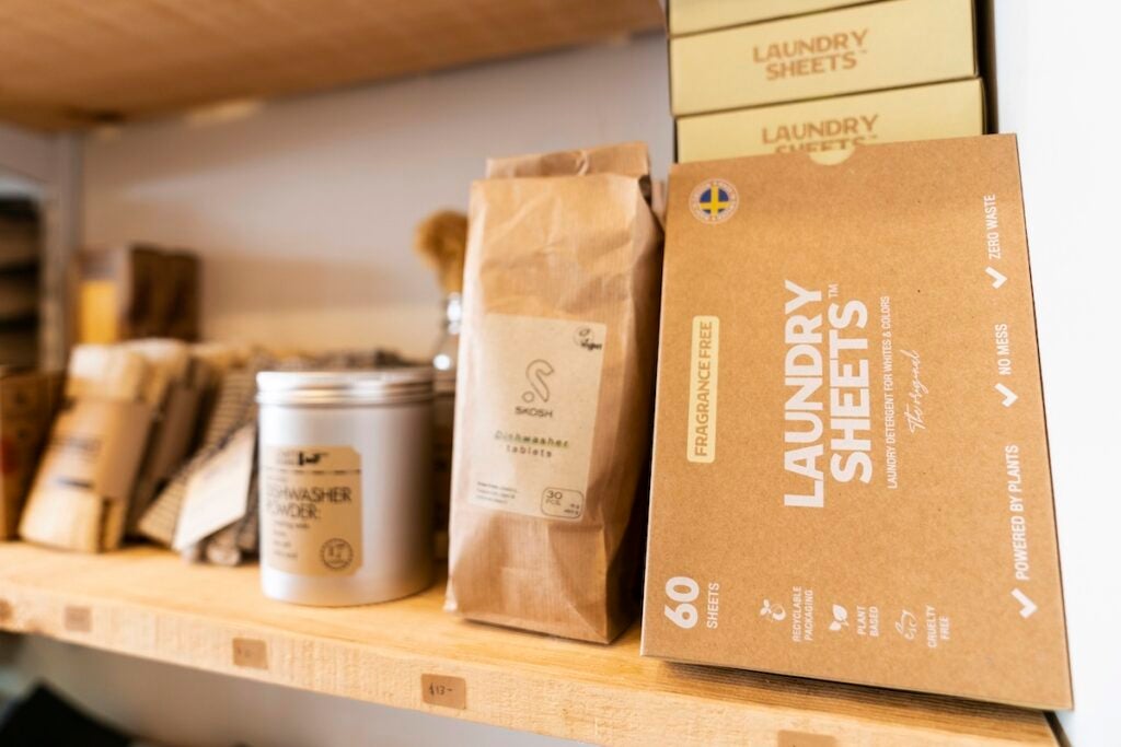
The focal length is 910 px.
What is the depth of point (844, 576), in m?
0.374
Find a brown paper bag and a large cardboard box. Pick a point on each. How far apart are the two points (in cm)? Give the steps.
Brown paper bag: pixel (554, 393), depth ≈ 42.8 cm
Large cardboard box: pixel (857, 427), depth ≈ 39.1 cm
Difference in the image plane ≈ 13.2 cm
Depth difference = 42.8 - 39.1 = 3.7 cm
Distance = √(difference in the image plane² + depth difference²) = √(13.2² + 3.7²) = 13.7 cm
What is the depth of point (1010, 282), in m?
0.385
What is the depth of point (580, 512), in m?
0.420
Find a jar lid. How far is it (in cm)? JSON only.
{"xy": [344, 386], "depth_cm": 47.0}
